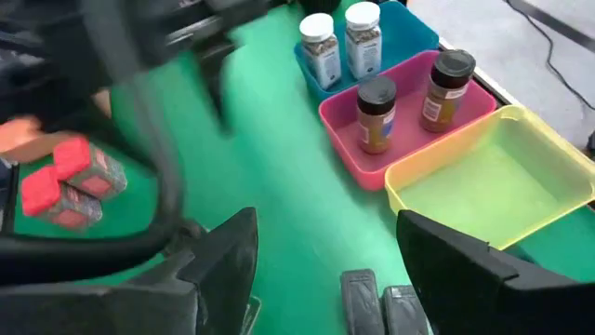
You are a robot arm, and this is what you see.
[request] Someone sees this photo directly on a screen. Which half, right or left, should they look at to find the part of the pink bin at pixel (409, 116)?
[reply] Right.
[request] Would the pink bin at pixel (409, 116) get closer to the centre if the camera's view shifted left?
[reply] No.
